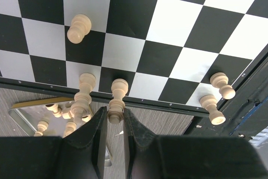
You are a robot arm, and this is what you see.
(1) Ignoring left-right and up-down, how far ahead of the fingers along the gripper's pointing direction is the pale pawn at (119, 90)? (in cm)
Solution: 2.1
